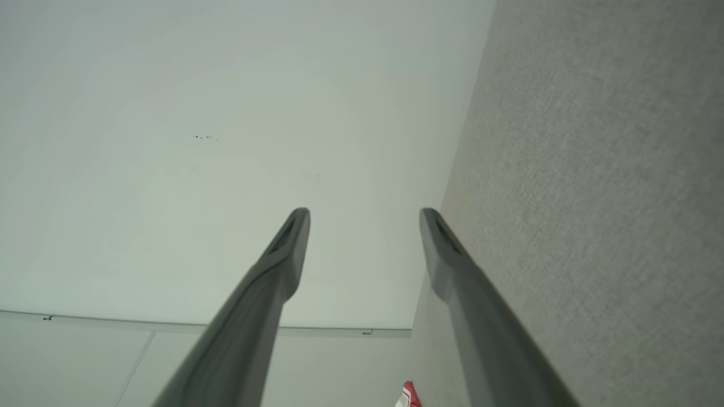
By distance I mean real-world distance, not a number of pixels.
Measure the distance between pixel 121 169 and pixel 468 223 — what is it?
31.87 inches

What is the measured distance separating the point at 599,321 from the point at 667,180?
0.275 ft

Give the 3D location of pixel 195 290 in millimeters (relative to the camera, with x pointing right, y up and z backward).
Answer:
(-564, -309, -936)

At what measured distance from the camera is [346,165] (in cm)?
63.8

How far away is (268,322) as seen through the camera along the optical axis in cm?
7.1

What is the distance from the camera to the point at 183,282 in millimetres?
913

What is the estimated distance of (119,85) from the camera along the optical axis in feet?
1.819

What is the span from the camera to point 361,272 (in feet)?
2.814

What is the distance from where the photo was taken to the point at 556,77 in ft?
0.619

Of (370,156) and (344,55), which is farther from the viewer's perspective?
(370,156)

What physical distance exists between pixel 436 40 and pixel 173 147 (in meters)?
0.611

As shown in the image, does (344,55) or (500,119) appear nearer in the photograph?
(500,119)

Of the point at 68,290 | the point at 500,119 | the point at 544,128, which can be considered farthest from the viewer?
the point at 68,290

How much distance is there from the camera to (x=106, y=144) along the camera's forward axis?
2.080 ft

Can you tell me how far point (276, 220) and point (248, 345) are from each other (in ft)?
2.340

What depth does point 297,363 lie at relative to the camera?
93.2cm

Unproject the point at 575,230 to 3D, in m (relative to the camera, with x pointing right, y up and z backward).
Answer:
(0.134, -0.019, -0.168)

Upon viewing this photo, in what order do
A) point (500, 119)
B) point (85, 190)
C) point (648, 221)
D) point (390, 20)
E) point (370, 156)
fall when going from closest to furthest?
point (648, 221) < point (500, 119) < point (390, 20) < point (370, 156) < point (85, 190)

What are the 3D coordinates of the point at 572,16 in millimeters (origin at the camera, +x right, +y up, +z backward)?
(141, 122, -175)

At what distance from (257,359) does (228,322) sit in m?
0.011

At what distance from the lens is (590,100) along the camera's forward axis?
0.159m

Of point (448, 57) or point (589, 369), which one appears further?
point (448, 57)

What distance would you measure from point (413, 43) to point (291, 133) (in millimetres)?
301
